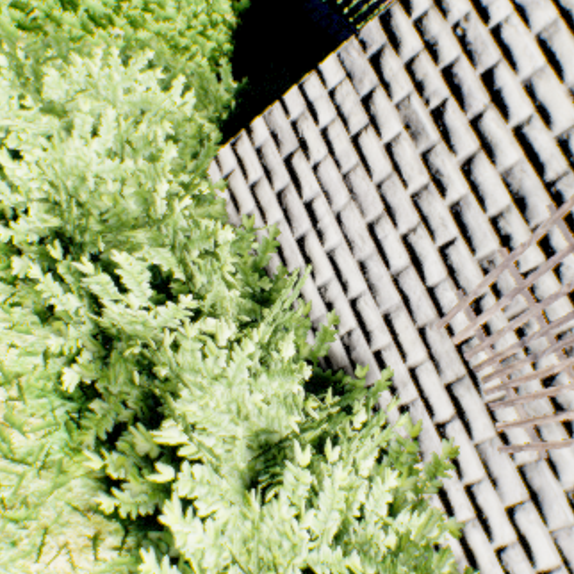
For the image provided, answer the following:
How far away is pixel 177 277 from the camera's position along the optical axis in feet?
7.56

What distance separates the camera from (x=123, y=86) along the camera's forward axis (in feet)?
9.48

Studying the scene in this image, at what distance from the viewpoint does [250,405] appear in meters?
2.02

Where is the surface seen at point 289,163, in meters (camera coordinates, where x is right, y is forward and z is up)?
(0.02, 2.73, 0.59)

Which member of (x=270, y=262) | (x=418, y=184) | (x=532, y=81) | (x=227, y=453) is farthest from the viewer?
(x=270, y=262)

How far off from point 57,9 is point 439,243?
3057mm

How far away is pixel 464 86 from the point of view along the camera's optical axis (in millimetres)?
2261

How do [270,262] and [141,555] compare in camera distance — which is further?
[270,262]

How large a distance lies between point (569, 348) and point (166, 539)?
1.54 metres

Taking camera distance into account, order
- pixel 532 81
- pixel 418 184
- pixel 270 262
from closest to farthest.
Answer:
pixel 532 81 → pixel 418 184 → pixel 270 262

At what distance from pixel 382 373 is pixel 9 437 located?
1.43 m

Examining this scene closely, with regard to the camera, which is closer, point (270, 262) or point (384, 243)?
point (384, 243)

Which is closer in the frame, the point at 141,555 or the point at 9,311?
the point at 141,555

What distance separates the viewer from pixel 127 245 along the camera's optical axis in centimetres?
223

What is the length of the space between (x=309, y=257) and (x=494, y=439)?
3.71 ft

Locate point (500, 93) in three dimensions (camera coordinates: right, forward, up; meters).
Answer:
(0.83, 2.18, 0.75)

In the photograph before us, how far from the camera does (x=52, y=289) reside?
2.18m

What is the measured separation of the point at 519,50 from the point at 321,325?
4.36 feet

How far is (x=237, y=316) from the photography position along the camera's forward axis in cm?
227

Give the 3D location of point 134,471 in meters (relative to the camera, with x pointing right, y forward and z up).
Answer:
(-0.52, 2.00, -0.64)

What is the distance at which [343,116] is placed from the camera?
8.44 ft

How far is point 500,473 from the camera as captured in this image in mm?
2151

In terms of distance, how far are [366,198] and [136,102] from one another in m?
1.25
